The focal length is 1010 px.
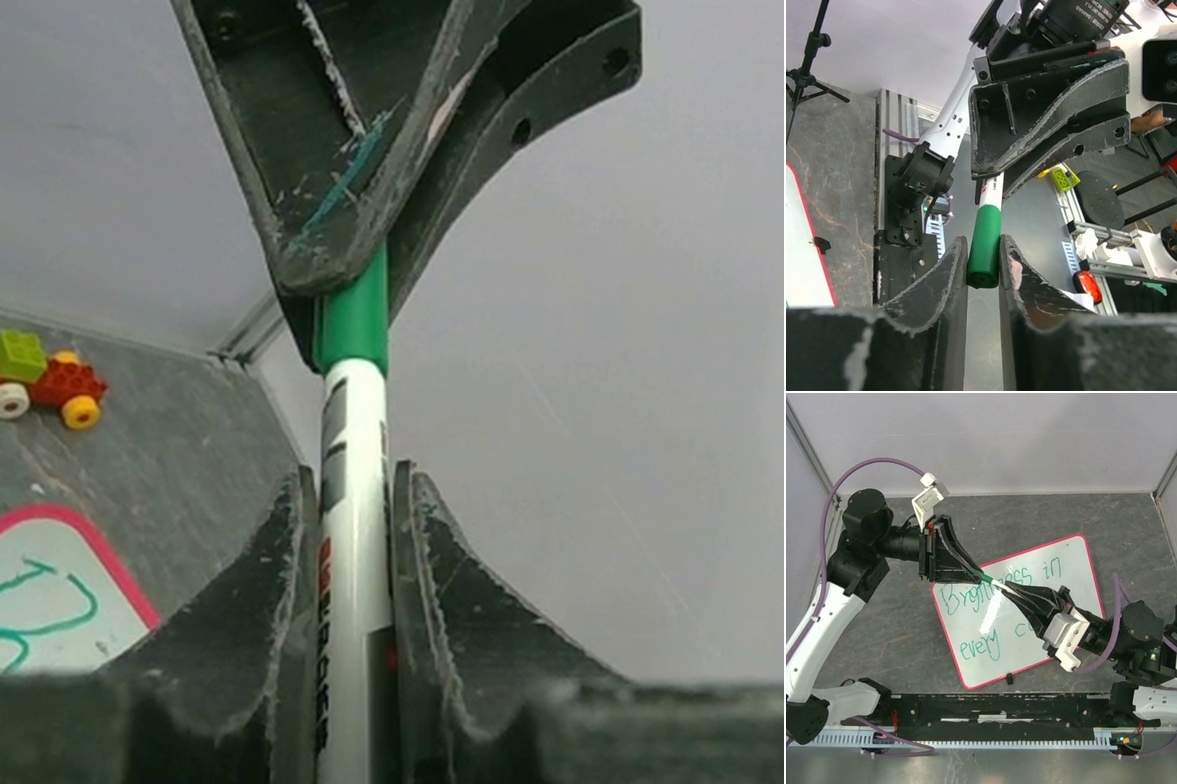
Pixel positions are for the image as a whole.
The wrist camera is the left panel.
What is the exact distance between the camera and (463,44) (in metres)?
0.189

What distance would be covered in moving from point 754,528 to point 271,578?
2.363ft

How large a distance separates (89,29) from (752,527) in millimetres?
623

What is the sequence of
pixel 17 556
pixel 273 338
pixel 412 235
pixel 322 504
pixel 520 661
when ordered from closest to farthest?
pixel 520 661 < pixel 322 504 < pixel 412 235 < pixel 17 556 < pixel 273 338

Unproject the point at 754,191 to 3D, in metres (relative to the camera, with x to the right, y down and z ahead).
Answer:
(0.286, -0.158, 0.793)

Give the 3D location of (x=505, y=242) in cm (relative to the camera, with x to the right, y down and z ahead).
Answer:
(10.5, -13.8, 93.1)

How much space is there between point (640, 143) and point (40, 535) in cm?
64.0

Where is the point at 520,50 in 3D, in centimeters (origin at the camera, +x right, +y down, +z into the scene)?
(2.9, -7.8, 22.7)

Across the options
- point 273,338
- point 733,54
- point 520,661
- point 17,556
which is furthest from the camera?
point 273,338

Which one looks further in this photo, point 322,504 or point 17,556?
point 17,556

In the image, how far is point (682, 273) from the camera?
32.34 inches

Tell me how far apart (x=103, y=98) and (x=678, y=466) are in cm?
54.4

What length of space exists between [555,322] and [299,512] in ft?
2.594

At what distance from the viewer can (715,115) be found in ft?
2.700

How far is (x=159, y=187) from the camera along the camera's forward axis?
892mm

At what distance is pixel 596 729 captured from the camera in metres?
0.032

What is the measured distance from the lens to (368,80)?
19.2cm

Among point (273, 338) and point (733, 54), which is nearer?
point (733, 54)

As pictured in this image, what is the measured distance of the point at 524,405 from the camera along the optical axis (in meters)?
0.892

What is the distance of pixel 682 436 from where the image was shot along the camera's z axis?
0.800 metres

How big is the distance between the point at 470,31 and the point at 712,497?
0.648 m

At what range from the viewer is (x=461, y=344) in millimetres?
945

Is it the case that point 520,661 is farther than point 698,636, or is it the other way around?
point 698,636
